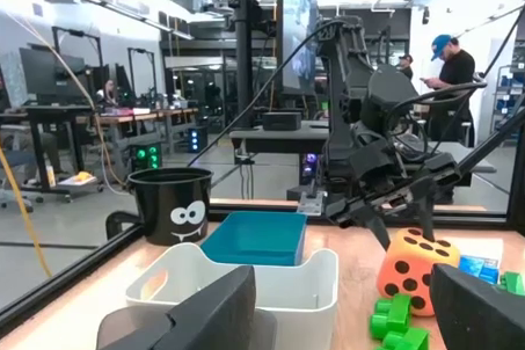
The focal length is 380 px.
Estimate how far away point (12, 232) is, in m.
2.86
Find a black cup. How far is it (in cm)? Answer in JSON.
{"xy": [169, 190], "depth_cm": 55.1}
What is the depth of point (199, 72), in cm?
442.0
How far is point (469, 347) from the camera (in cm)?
8.5
